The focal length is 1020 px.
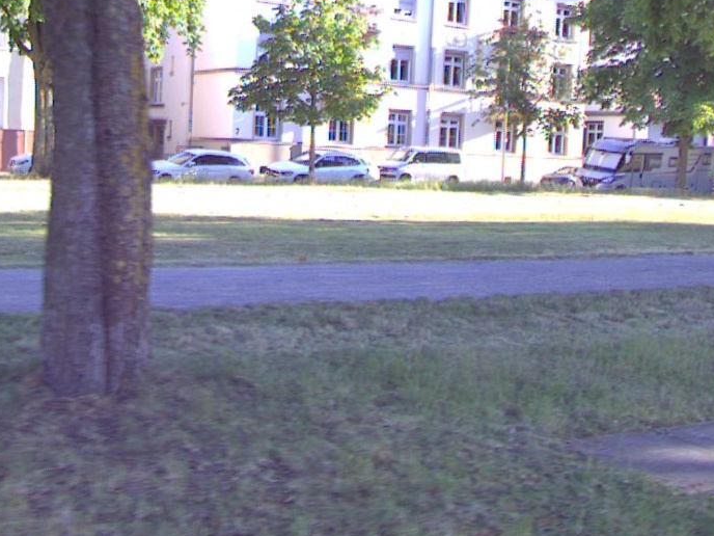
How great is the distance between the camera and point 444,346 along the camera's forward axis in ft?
22.8

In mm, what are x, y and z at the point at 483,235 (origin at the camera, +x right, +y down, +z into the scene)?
(1812, -486, 15511)

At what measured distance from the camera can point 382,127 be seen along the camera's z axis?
5426 cm

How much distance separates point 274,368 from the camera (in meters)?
5.83

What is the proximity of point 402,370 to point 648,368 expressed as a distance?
6.46 feet

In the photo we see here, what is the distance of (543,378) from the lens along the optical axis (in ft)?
21.1

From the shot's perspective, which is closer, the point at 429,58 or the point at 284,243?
the point at 284,243

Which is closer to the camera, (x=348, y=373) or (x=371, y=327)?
(x=348, y=373)

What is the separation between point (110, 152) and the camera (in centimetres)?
491

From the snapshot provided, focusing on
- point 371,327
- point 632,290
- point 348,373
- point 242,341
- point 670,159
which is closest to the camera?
point 348,373

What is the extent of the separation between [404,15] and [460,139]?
24.7 feet

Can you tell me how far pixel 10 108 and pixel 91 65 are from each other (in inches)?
1570

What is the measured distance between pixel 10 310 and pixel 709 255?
981 cm

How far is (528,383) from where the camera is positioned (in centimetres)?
629

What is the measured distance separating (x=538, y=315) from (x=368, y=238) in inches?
220

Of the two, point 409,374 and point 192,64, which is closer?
point 409,374

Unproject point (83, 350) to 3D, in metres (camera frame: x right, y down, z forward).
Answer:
(-1.37, 0.40, 5.00)

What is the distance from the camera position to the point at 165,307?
721 cm

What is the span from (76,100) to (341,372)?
87.9 inches

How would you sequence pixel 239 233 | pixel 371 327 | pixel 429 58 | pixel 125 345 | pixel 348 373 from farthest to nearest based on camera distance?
pixel 429 58 → pixel 239 233 → pixel 371 327 → pixel 348 373 → pixel 125 345

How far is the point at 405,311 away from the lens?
812 cm

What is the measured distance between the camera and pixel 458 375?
6.33 metres

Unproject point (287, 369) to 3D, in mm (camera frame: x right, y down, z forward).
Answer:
(-418, 564, 5983)
